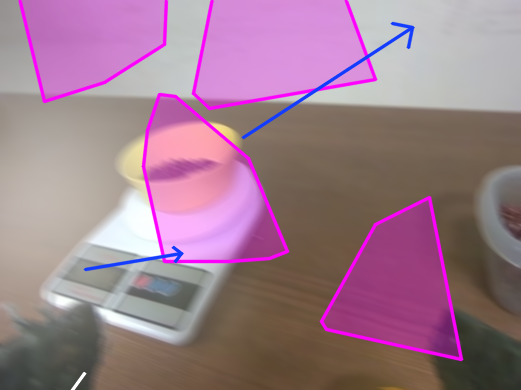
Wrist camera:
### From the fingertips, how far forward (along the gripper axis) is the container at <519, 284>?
Roughly 12.1 cm

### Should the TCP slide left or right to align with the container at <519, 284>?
Right

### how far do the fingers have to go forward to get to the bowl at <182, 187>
Roughly 21.2 cm

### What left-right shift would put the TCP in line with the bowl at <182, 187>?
Left by 7.9 cm

